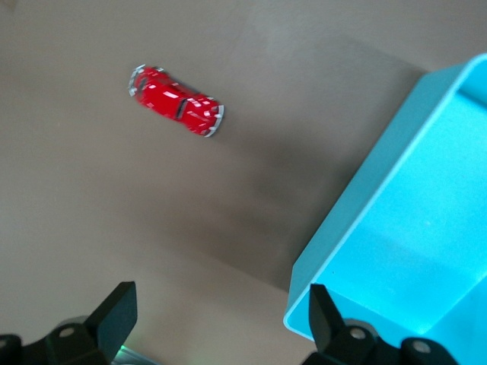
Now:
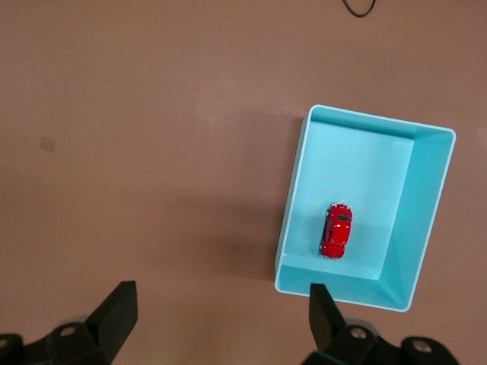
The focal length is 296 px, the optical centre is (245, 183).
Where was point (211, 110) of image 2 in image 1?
[277, 14]
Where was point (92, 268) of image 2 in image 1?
[51, 196]
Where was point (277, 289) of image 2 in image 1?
[285, 324]
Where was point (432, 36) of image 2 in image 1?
out of view
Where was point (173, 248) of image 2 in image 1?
[161, 206]
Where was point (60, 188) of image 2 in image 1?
[19, 71]
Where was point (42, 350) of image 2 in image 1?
on the gripper
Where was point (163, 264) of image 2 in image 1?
[143, 221]
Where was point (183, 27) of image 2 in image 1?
out of view
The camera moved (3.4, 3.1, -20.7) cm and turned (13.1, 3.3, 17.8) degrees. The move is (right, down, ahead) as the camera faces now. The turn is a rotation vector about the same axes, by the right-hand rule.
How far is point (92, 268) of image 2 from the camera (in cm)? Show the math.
Match in image 1: (51, 196)
Lens distortion: small
Without the rotation = (51, 196) rotated by (-13.1, -3.3, -17.8) degrees = (38, 336)
Disparity in y = 336 - 268 = 68 px
Pixels from centre = 336 - 183 = 153 px
Depth = (focal length × move down - pixels from centre × move ahead) / disparity = (296 × 3.1 - 153 × (-20.7)) / 68 = (917.6 - (-3167.1)) / 68 = 4084.7 / 68 = 60.1 cm
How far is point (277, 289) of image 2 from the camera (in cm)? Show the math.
Match in image 1: (285, 324)
Lens distortion: small
Without the rotation = (285, 324) rotated by (-13.1, -3.3, -17.8) degrees = (330, 395)
Disparity in y = 395 - 289 = 106 px
Pixels from centre = 395 - 183 = 212 px
Depth = (focal length × move down - pixels from centre × move ahead) / disparity = (296 × 3.1 - 212 × (-20.7)) / 106 = (917.6 - (-4388.4)) / 106 = 5306 / 106 = 50.1 cm
